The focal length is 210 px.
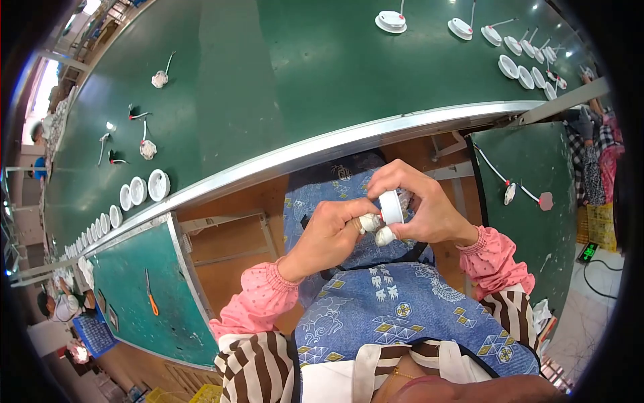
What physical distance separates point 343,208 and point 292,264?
92mm

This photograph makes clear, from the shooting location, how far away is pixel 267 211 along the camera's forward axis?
1.11 meters

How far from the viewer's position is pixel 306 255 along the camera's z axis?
0.776 ft

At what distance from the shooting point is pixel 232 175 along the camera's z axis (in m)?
0.36

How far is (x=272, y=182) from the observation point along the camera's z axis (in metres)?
1.12

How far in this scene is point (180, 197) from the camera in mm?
374

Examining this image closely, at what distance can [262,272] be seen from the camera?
270 mm

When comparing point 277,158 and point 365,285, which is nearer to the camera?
point 365,285

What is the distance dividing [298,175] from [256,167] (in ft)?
0.79

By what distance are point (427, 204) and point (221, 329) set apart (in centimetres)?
35.3

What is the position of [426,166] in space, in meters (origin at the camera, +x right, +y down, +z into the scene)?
(0.596, -0.209, 0.991)

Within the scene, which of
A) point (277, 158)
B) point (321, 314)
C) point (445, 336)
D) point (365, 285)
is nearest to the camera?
point (445, 336)

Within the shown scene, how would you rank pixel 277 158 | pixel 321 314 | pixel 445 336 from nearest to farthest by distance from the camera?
pixel 445 336, pixel 321 314, pixel 277 158

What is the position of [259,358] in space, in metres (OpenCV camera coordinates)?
(-0.075, 0.201, 0.209)

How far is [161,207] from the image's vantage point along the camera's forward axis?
379 mm

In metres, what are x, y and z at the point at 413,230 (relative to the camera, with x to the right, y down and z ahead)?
(0.118, 0.031, 0.229)

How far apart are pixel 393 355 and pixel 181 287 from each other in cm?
49.9

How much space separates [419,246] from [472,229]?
0.557ft

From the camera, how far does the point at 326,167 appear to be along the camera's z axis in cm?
58.3

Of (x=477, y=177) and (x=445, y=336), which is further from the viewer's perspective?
(x=477, y=177)

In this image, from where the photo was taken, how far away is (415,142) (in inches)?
36.37

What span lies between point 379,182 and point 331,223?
74mm

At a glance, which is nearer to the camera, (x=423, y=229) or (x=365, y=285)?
(x=423, y=229)
